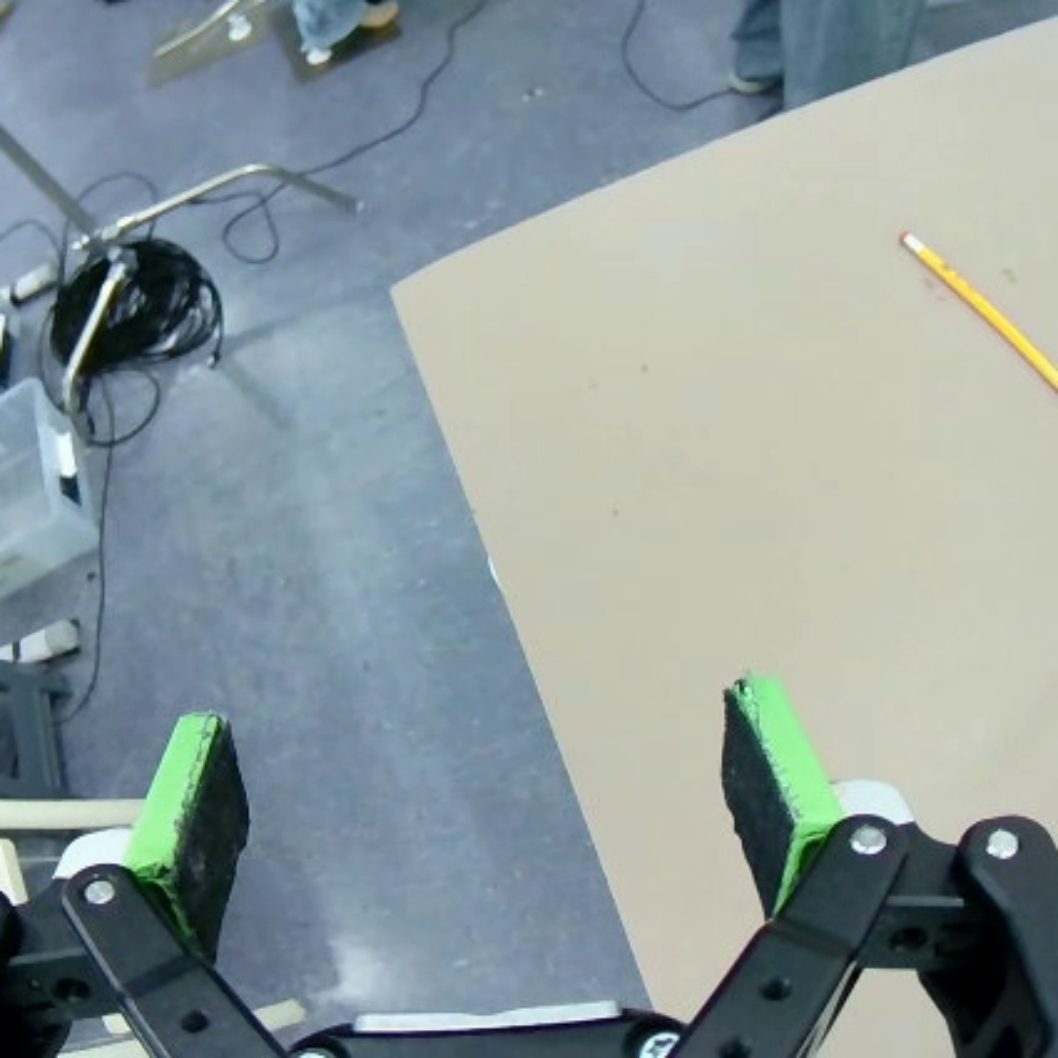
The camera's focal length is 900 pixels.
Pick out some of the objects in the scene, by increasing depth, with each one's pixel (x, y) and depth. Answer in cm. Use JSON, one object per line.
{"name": "metal stand", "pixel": [120, 270], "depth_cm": 180.6}
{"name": "coiled black cable", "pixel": [170, 307], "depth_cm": 187.3}

